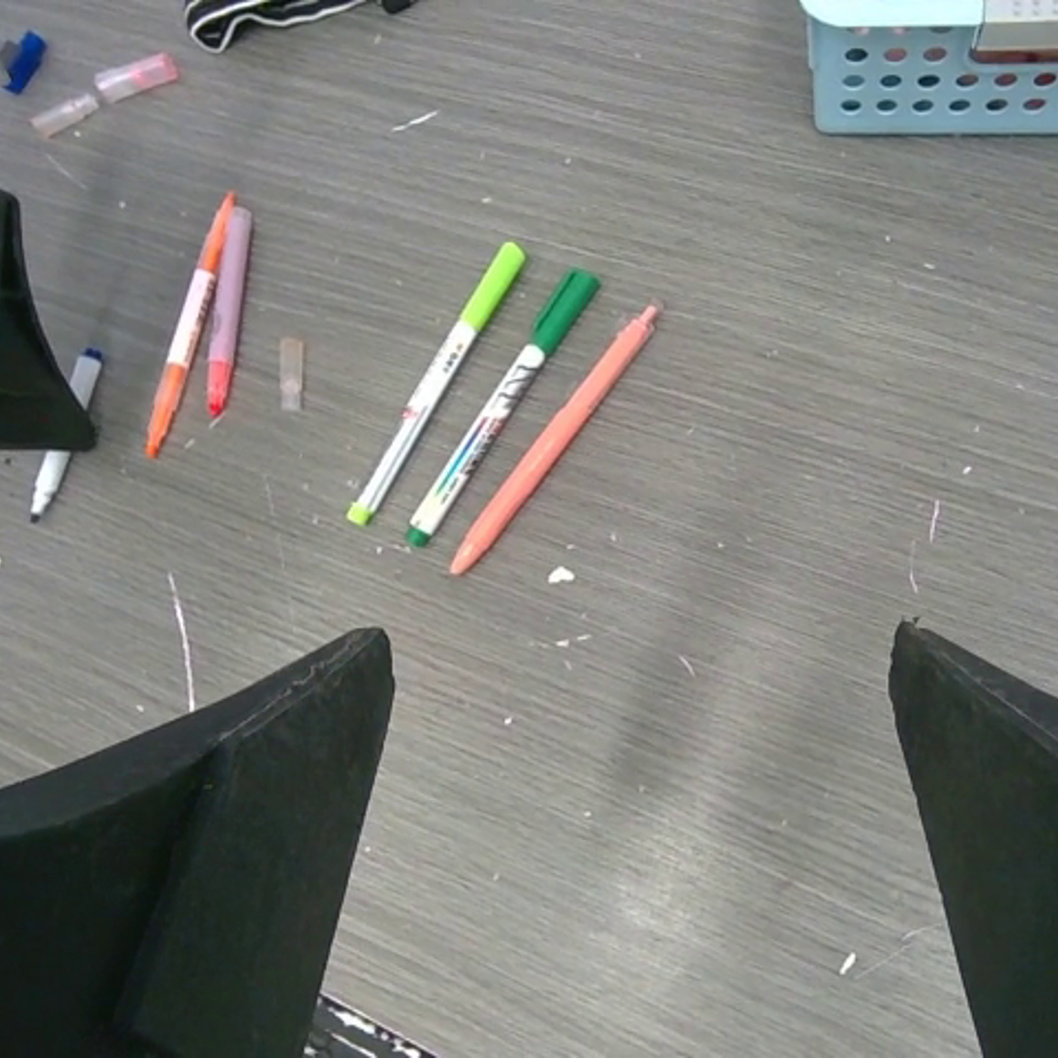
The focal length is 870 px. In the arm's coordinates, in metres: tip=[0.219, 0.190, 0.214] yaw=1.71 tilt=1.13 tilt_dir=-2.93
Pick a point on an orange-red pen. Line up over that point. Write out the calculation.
Orange-red pen: at (203, 281)
Spot straight below the gripper: (717, 712)
Gap right in the picture ≈ -0.240 m
Gap up in the picture ≈ 0.202 m
Picture right, in the arm's axes = (cos(yaw), sin(yaw)) = (cos(1.71), sin(1.71)) = (-0.139, 0.990)
Picture up, in the arm's axes = (-sin(yaw), cos(yaw)) = (-0.990, -0.139)
Move = gap right · picture right + gap up · picture up = -0.240 · (-0.139, 0.990) + 0.202 · (-0.990, -0.139) = (-0.167, -0.266) m
Goal = tip + move = (0.219, 0.190) + (-0.167, -0.266) = (0.052, -0.076) m
Length of the move = √((-0.167)² + (-0.266)²) = 0.314 m
Already lined up (within 0.02 m)? 0.314 ≥ 0.02, so no
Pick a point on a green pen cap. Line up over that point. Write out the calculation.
Green pen cap: at (580, 285)
Spot straight below the gripper: (717, 712)
Gap right in the picture ≈ -0.054 m
Gap up in the picture ≈ 0.182 m
Picture right, in the arm's axes = (cos(yaw), sin(yaw)) = (cos(1.71), sin(1.71)) = (-0.139, 0.990)
Picture up, in the arm's axes = (-sin(yaw), cos(yaw)) = (-0.990, -0.139)
Move = gap right · picture right + gap up · picture up = -0.054 · (-0.139, 0.990) + 0.182 · (-0.990, -0.139) = (-0.173, -0.079) m
Goal = tip + move = (0.219, 0.190) + (-0.173, -0.079) = (0.046, 0.111) m
Length of the move = √((-0.173)² + (-0.079)²) = 0.190 m
Already lined up (within 0.02 m)? 0.190 ≥ 0.02, so no
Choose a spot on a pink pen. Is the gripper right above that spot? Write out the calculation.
Pink pen: at (239, 232)
Spot straight below the gripper: (717, 712)
Gap right in the picture ≈ -0.225 m
Gap up in the picture ≈ 0.227 m
Picture right, in the arm's axes = (cos(yaw), sin(yaw)) = (cos(1.71), sin(1.71)) = (-0.139, 0.990)
Picture up, in the arm's axes = (-sin(yaw), cos(yaw)) = (-0.990, -0.139)
Move = gap right · picture right + gap up · picture up = -0.225 · (-0.139, 0.990) + 0.227 · (-0.990, -0.139) = (-0.193, -0.254) m
Goal = tip + move = (0.219, 0.190) + (-0.193, -0.254) = (0.026, -0.064) m
Length of the move = √((-0.193)² + (-0.254)²) = 0.319 m
Lined up (within 0.02 m)? 0.319 ≥ 0.02, so no
